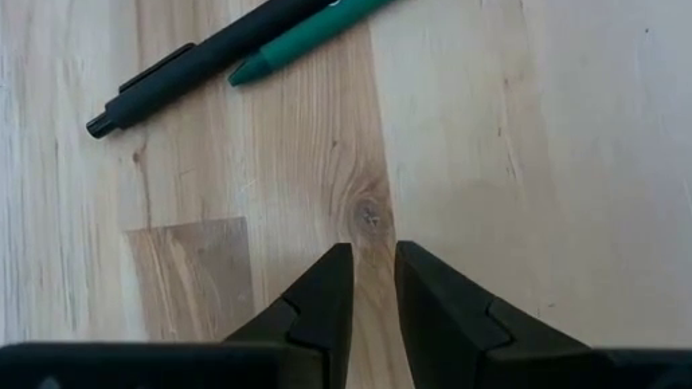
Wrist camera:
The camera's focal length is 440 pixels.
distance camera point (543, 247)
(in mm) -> I'd say 117 mm.
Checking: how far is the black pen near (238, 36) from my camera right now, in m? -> 0.130 m.
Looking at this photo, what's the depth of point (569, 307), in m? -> Close to 0.114 m.
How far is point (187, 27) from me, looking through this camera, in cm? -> About 13.9 cm from the camera.
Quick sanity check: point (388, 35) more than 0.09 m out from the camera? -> Yes.
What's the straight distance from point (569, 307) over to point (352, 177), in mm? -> Around 67 mm.
